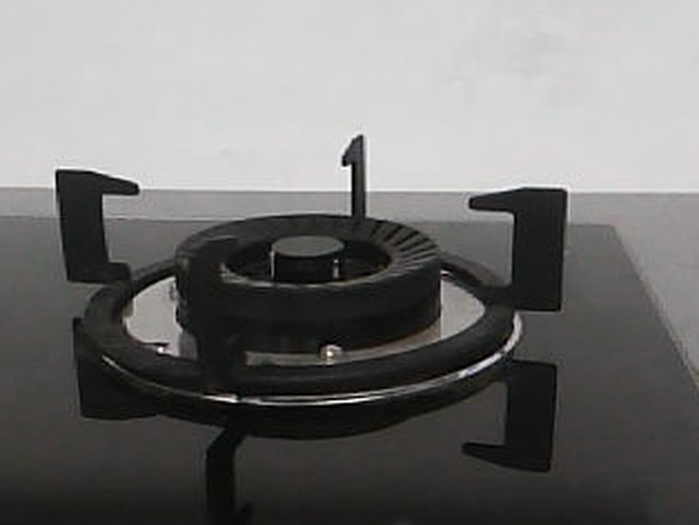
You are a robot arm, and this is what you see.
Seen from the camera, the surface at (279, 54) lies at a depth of 0.710 metres.
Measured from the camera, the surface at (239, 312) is 0.414 metres away.
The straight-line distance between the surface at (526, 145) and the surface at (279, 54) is 0.169 metres.
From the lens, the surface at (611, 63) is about 0.699 metres away.
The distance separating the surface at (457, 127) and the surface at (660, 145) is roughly 0.131 metres.
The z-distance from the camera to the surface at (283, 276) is 0.445 metres.
